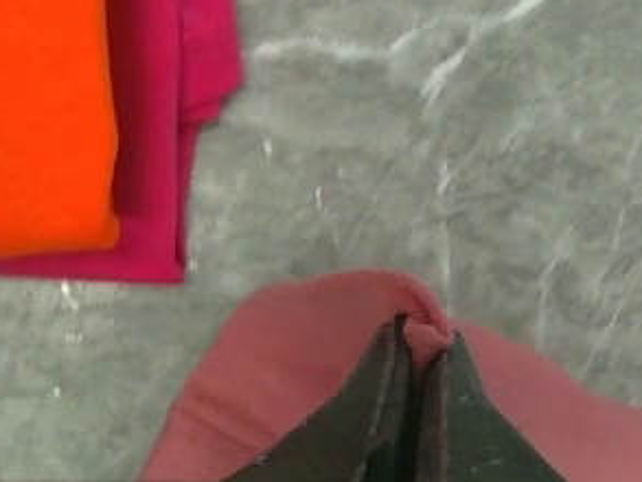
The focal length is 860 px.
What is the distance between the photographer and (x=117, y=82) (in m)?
0.226

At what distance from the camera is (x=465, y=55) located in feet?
0.897

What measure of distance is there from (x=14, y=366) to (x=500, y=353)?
0.460 ft

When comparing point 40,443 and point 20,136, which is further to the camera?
point 40,443

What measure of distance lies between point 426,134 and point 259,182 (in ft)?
0.178

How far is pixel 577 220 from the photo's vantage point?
0.276m

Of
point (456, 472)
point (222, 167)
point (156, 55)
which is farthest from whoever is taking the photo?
point (222, 167)

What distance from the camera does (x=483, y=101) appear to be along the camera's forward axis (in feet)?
0.898

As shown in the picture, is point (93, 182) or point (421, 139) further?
point (421, 139)

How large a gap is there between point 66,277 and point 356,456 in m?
0.173

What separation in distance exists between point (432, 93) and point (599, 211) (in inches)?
2.70

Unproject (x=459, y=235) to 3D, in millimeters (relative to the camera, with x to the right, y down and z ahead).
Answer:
(44, -2, 270)

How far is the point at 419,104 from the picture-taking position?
0.887ft

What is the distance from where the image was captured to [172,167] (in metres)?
0.239

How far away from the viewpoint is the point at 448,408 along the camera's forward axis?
4.01 inches

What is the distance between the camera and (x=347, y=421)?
10.0 centimetres

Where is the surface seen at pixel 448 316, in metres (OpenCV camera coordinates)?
(0.040, 0.024, 0.267)

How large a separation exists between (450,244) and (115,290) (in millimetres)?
100

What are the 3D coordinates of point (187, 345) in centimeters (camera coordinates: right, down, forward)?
(-3.7, 3.0, 25.6)

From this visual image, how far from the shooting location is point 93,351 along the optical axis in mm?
252

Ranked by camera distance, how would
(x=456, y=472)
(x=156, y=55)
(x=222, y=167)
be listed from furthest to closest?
(x=222, y=167)
(x=156, y=55)
(x=456, y=472)

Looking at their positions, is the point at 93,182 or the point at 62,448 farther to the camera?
the point at 62,448
